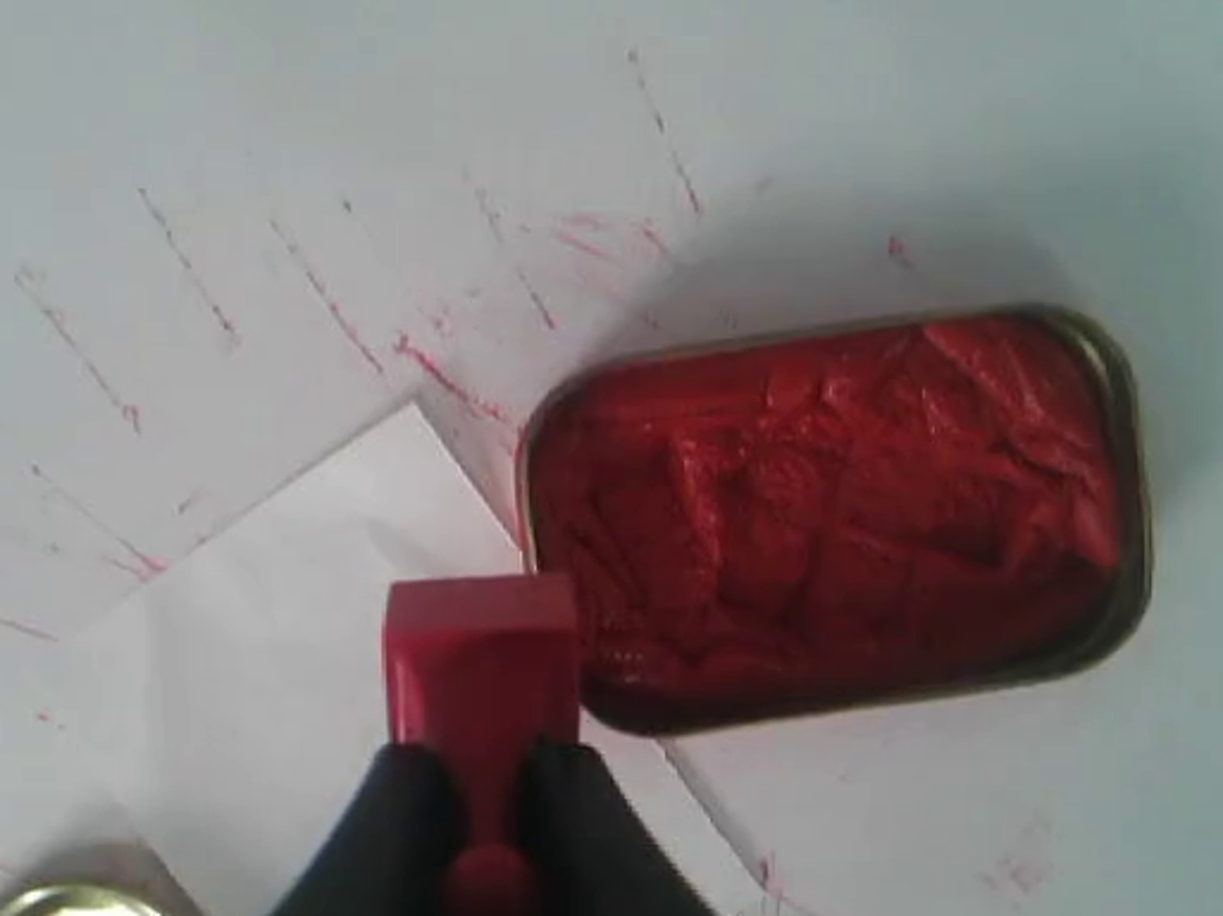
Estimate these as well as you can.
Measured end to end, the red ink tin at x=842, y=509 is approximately 5.2 inches.
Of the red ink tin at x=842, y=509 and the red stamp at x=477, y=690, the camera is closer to the red stamp.
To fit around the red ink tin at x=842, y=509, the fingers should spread 3.2 inches.
